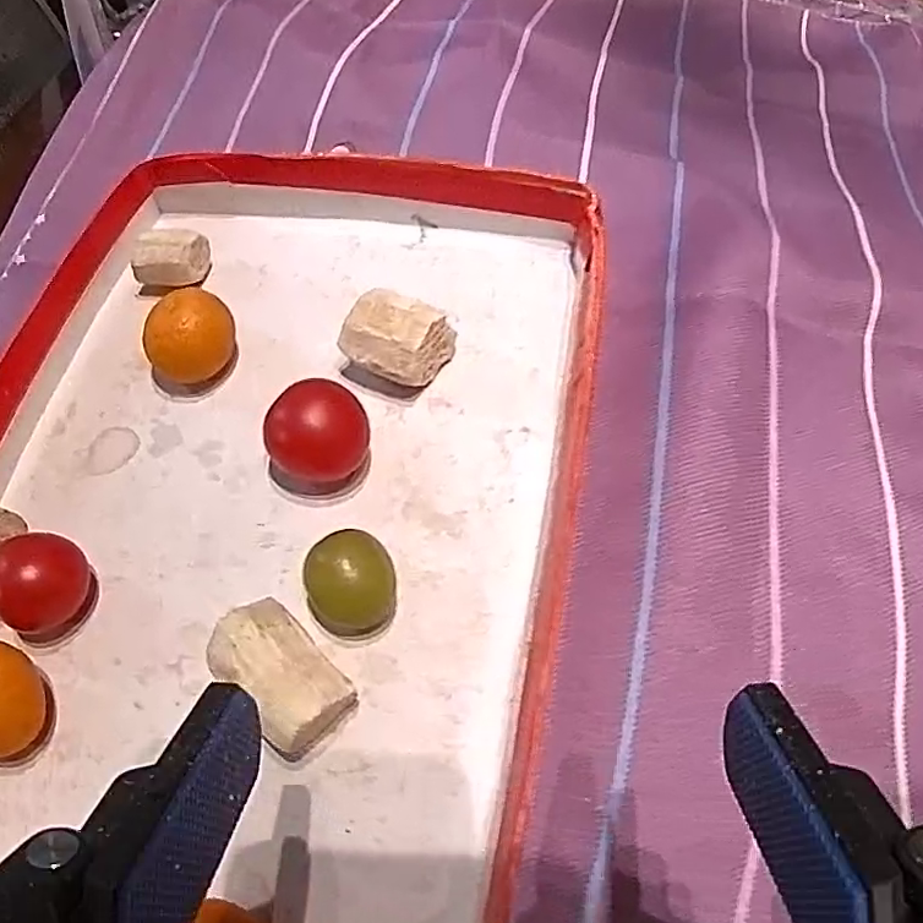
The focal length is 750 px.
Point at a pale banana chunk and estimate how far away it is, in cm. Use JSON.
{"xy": [262, 649], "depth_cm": 18.1}
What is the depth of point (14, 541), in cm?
19.5
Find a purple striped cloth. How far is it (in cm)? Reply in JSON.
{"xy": [895, 262], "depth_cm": 28.8}
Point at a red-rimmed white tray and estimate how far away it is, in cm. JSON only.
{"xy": [391, 831], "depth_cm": 18.3}
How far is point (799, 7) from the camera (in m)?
0.427
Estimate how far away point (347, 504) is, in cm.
23.1
